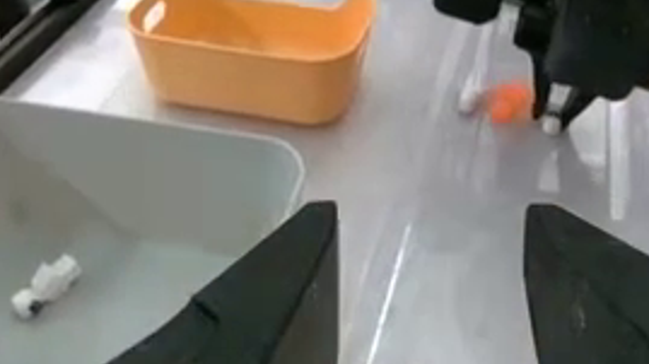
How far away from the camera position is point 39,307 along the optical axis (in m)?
0.391

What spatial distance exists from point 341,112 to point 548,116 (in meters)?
0.134

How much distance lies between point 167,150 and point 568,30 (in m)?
0.209

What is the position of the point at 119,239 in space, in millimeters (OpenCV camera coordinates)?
(-108, 30, 427)

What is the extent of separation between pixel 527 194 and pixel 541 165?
0.101 feet

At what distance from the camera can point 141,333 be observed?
38.4 cm

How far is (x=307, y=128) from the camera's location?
1.673ft

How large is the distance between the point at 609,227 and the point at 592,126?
9.3cm

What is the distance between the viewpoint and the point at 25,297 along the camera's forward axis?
0.388m

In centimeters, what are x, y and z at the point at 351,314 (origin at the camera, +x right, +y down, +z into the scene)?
(1.4, 6.5, 39.6)

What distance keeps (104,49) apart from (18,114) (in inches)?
7.76

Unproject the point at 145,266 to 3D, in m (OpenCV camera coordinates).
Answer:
(-0.091, 0.042, 0.416)

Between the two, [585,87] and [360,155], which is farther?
[360,155]

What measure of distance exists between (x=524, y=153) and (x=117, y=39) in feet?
1.026

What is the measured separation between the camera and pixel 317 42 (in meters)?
0.558

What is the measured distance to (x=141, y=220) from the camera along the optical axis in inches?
16.51

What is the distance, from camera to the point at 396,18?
0.613 m

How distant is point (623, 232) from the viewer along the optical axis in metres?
0.437

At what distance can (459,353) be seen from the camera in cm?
37.9
